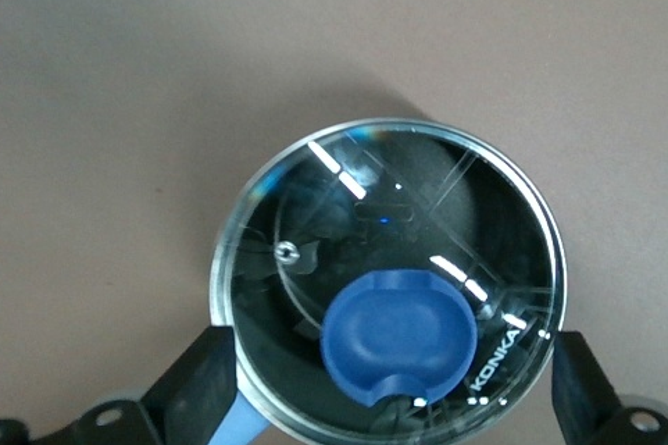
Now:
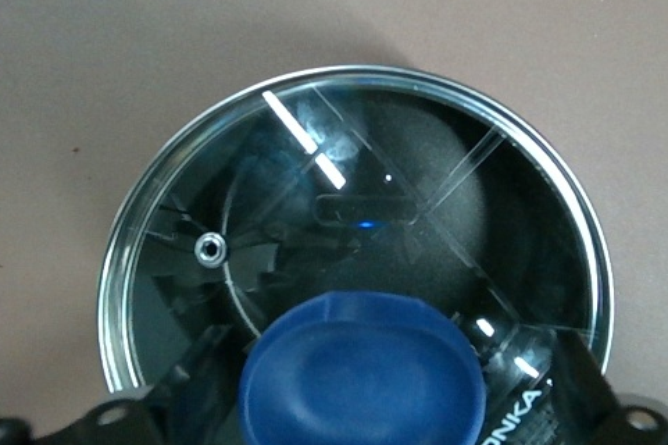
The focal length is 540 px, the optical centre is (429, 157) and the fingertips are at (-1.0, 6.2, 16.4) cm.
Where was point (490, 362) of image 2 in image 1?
[481, 312]
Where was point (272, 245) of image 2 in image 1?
[315, 242]
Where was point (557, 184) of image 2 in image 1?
[519, 187]
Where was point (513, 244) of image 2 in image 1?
[494, 230]
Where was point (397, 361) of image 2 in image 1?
[419, 313]
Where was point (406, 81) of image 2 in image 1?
[406, 126]
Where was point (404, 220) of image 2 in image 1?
[414, 219]
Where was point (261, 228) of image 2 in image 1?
[310, 232]
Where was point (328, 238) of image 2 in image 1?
[361, 235]
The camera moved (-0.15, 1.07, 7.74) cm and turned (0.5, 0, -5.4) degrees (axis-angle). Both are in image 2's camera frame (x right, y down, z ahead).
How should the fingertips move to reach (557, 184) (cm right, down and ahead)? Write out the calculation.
Same point in image 1: (519, 187)
Lens distortion: small
Corrected for the turn = (519, 187) rotated by (-0.5, 0, 5.4) degrees = (516, 200)
Shift in x = 516 - 557 = -41 px
Pixels from centre = 516 - 429 = 87 px
Depth = (focal length * move right - pixels from centre * move ahead) / shift = (540 * (-0.15) - 87 * 7.74) / (-41) = (-81 - 673.38) / (-41) = -754.38 / (-41) = 18.4 cm
Right of the camera = (x - centre x) * depth / focal length = (557 - 429) * 18.4 / 540 = 4.4 cm
Down from the camera = (y - centre y) * depth / focal length = (184 - 157) * 18.4 / 540 = 0.9 cm
Offset = (right, down, depth) - fingertips = (4.4, 0.9, 18.4) - (-1.0, 6.2, 16.4) = (5.4, -5.3, 2.0) cm
Between the fingers? no
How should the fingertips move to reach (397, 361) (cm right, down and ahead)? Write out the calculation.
Same point in image 1: (419, 313)
Lens distortion: small
Corrected for the turn = (419, 313) rotated by (-0.5, 0, 5.4) degrees = (404, 316)
Shift in y = 316 - 361 = -45 px
Pixels from centre = 316 - 157 = 159 px
Depth = (focal length * move down - pixels from centre * move ahead) / shift = (540 * 1.07 - 159 * 7.74) / (-45) = (577.8 - 1230.66) / (-45) = -652.86 / (-45) = 14.5 cm
Right of the camera = (x - centre x) * depth / focal length = (397 - 429) * 14.5 / 540 = -0.9 cm
Down from the camera = (y - centre y) * depth / focal length = (361 - 157) * 14.5 / 540 = 5.5 cm
Offset = (right, down, depth) - fingertips = (-0.9, 5.5, 14.5) - (-1.0, 6.2, 16.4) = (0.1, -0.7, -1.9) cm
Between the fingers? yes
